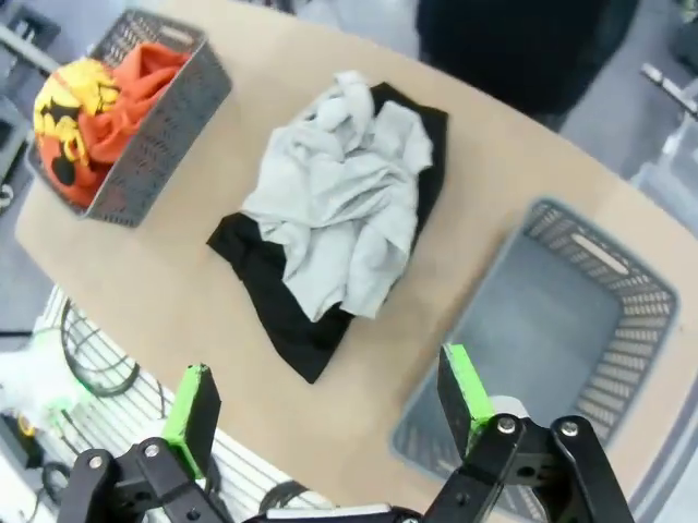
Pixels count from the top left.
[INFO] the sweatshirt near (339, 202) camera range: 44.5 centimeters
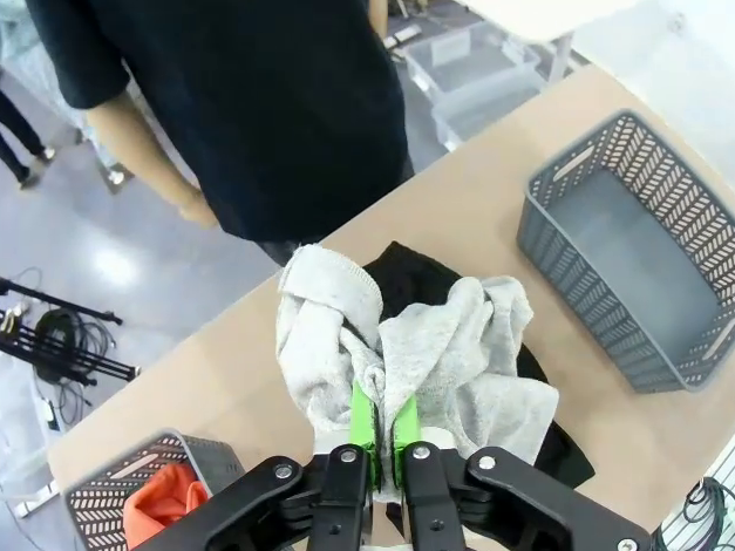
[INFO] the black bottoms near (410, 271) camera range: 49.7 centimeters
